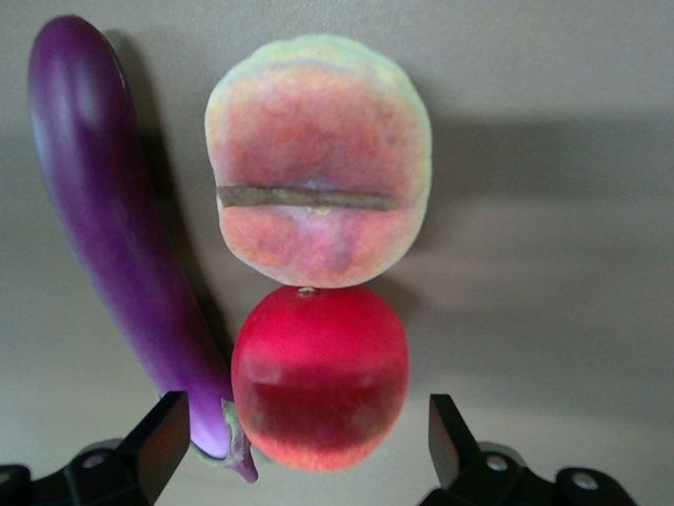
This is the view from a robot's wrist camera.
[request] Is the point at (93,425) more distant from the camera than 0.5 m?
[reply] No
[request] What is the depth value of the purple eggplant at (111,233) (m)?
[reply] It's 0.172 m away.
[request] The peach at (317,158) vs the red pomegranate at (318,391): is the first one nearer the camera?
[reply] Yes
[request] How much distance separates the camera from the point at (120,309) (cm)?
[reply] Somewhere near 18.7 cm.
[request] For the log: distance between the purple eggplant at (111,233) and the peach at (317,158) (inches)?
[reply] 4.3 in or so.
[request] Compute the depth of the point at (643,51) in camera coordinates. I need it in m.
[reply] The depth is 0.140 m.
